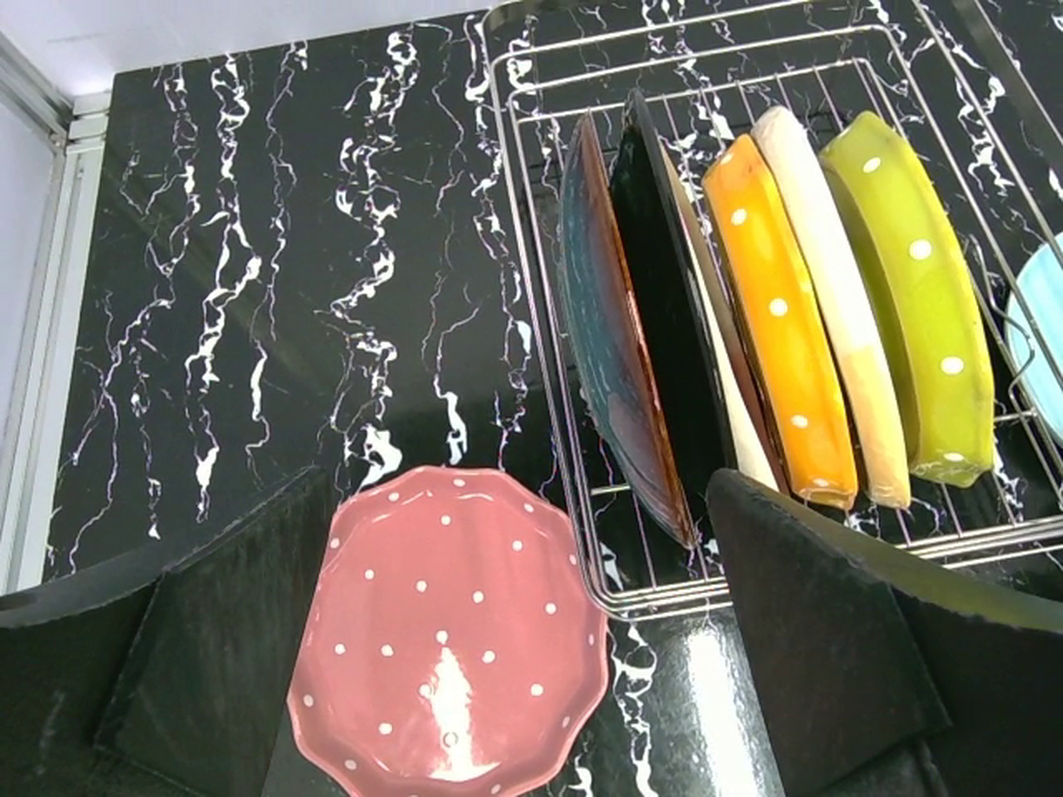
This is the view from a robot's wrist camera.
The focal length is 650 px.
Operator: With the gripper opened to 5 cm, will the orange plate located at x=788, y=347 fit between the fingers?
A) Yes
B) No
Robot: A
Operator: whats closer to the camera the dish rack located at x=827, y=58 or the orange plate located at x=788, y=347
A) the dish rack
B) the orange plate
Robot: B
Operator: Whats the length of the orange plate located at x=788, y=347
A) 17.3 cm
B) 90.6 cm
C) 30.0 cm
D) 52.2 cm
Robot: A
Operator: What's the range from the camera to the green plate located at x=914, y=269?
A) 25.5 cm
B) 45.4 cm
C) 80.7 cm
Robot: A
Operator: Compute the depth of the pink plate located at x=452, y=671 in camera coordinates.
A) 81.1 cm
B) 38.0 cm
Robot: B
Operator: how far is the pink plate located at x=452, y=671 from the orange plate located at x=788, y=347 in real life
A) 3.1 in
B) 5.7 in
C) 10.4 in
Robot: C
